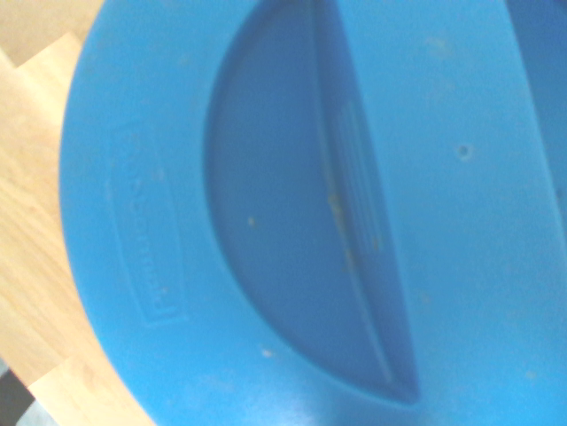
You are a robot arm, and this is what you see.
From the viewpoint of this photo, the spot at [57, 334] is 0.448 metres away.
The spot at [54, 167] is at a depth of 0.421 metres.
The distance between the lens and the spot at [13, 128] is 0.413 metres.
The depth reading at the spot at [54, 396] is 0.449 metres.
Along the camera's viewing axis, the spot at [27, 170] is 0.419 metres out.
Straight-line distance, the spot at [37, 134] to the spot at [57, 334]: 0.164 metres.
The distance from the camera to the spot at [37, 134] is 0.416 metres.
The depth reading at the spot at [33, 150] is 0.417 metres.
